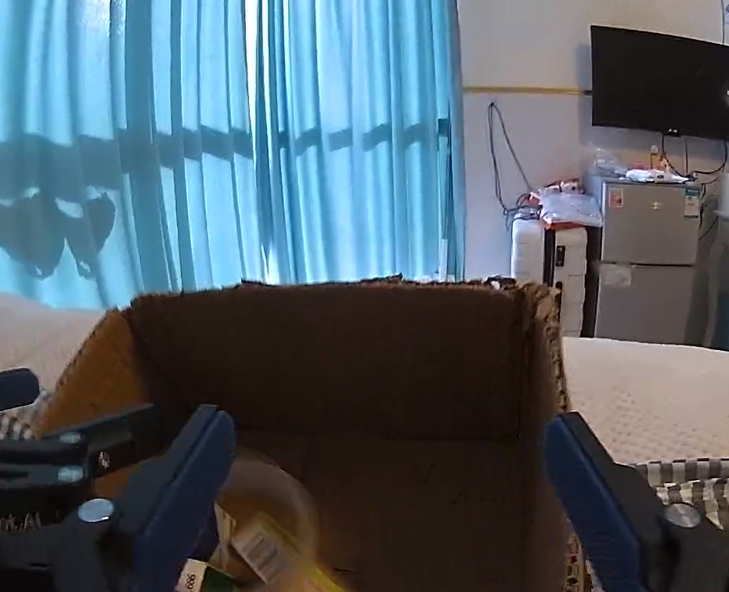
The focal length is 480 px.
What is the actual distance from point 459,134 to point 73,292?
1572 millimetres

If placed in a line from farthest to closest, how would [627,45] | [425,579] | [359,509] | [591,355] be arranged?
[627,45], [591,355], [359,509], [425,579]

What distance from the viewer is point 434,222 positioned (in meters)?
2.141

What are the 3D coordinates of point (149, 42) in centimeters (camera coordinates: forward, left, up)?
(128.2, 70.2, 80.0)

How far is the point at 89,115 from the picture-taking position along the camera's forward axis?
108.9cm

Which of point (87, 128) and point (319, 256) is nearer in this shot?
point (87, 128)

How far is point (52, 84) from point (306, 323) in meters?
1.162

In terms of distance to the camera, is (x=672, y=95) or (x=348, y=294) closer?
(x=348, y=294)

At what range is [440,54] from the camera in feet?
6.177

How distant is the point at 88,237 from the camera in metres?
1.103

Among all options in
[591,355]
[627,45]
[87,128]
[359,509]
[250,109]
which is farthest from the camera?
[250,109]

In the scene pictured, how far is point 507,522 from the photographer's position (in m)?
0.271

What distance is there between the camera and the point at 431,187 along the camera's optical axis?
6.885 feet

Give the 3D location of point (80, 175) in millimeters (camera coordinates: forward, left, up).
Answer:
(1069, 742, 306)

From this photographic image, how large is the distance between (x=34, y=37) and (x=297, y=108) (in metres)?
1.384

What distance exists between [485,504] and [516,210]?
181.4 centimetres

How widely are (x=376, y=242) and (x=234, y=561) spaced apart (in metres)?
2.057

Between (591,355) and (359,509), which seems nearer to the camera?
(359,509)

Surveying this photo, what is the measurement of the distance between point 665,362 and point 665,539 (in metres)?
0.475

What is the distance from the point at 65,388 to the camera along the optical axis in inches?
9.25

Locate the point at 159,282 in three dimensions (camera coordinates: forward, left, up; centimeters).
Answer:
(145.1, 65.8, 4.1)

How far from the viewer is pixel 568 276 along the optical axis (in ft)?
5.121

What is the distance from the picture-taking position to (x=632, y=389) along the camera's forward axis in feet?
1.327
